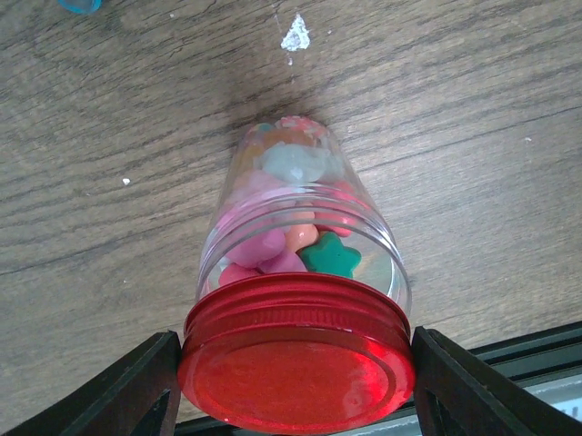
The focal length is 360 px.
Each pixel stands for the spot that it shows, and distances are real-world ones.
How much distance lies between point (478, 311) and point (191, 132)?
0.239 metres

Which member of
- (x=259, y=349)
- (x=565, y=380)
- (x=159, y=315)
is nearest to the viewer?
(x=259, y=349)

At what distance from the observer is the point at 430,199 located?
0.722 ft

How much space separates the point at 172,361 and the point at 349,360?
43 millimetres

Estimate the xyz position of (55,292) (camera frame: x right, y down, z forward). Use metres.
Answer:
(-0.162, 0.048, 0.239)

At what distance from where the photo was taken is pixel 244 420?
0.104 m

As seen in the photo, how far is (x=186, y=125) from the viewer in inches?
7.56

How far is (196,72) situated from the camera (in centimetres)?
18.0

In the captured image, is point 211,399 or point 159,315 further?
point 159,315

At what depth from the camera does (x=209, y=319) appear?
8.3 cm

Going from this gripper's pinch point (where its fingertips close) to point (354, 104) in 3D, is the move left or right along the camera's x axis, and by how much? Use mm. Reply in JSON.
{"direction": "right", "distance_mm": 31}

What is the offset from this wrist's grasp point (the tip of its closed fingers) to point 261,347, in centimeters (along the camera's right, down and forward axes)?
(-0.8, -0.7, -1.6)

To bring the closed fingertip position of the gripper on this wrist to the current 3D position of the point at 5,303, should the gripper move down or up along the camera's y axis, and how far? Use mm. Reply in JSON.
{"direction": "down", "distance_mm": 22}

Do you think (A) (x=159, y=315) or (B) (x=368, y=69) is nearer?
(B) (x=368, y=69)

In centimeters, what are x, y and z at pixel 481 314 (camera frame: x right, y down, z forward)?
(14.2, 7.1, 26.9)

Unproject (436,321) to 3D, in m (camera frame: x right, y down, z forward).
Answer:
(0.108, 0.076, 0.270)

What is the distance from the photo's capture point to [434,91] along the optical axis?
0.622ft

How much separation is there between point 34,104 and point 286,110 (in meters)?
0.131

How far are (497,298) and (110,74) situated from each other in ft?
0.949

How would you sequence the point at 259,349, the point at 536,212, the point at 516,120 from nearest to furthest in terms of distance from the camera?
the point at 259,349 → the point at 516,120 → the point at 536,212

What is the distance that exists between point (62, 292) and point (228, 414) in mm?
195

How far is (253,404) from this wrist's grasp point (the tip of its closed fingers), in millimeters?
20

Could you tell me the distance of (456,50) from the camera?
18.0 cm

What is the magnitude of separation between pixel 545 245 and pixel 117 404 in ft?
0.889

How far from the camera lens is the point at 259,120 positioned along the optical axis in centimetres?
19.3

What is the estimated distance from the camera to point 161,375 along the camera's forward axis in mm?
79

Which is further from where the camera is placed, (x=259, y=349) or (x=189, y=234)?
(x=189, y=234)
